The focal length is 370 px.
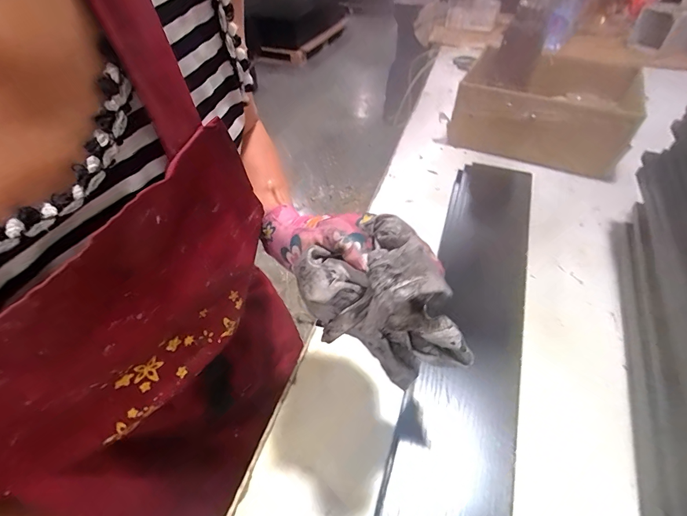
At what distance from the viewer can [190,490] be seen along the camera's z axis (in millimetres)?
486

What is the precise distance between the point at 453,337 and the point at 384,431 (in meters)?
0.17

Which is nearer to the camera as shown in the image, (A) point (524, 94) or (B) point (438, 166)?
(A) point (524, 94)

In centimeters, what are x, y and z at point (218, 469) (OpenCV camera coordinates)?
(-17.3, 29.3, 51.3)

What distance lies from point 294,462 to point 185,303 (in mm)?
200

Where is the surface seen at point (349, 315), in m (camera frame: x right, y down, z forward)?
(0.004, 0.040, 0.258)

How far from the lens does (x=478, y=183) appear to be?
642mm

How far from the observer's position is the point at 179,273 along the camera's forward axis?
26.6 centimetres

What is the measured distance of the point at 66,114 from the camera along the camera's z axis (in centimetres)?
17.1

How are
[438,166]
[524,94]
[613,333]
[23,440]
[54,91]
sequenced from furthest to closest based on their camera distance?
[438,166]
[524,94]
[613,333]
[23,440]
[54,91]

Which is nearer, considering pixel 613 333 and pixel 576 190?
pixel 613 333

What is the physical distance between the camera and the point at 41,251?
0.613 feet

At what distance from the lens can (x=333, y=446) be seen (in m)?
0.38

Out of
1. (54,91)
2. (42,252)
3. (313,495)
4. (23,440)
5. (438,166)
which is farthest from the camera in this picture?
(438,166)

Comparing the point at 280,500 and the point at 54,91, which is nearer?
the point at 54,91

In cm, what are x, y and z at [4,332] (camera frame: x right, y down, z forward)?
(-16.1, 3.5, 17.6)

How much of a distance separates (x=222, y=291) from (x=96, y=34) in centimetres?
19.2

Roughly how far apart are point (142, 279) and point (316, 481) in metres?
0.25

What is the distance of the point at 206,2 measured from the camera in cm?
22.0

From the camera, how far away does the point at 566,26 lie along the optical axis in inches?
45.62

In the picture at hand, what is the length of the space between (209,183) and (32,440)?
20.1 cm

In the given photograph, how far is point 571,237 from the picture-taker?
0.61 m

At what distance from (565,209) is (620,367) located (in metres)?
0.31
